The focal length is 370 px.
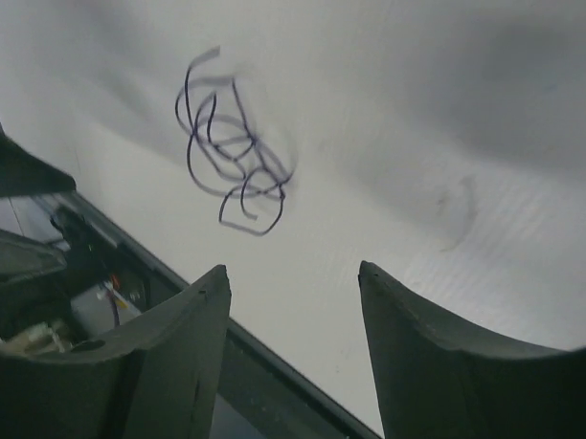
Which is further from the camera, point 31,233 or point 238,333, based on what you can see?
point 31,233

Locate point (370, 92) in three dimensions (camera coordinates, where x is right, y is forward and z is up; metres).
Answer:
(0.041, 0.197, 0.067)

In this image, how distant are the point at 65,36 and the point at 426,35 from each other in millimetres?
337

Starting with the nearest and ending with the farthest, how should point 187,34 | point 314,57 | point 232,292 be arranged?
point 314,57 → point 187,34 → point 232,292

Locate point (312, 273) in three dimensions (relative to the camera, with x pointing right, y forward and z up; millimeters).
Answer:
(15, 284, -41)

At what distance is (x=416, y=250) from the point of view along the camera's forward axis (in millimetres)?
220

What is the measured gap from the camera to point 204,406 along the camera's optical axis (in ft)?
0.350

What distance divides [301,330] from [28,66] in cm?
41.7

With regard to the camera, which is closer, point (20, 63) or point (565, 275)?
point (565, 275)

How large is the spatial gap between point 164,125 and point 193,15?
0.326 ft

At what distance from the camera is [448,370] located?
0.063 meters

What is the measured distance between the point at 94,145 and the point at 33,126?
15.3 cm

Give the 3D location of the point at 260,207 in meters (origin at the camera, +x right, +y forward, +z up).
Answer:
(-0.024, 0.287, 0.009)

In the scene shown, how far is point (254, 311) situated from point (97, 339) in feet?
0.931

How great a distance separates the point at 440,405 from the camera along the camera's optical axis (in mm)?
67

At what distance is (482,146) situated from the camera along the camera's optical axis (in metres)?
0.175

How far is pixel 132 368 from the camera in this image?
0.203 feet

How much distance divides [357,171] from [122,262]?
380 mm

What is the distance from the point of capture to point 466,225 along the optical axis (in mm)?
195

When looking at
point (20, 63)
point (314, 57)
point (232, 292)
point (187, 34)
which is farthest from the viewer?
point (20, 63)

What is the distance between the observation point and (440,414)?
0.219 ft

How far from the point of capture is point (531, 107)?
15.7cm
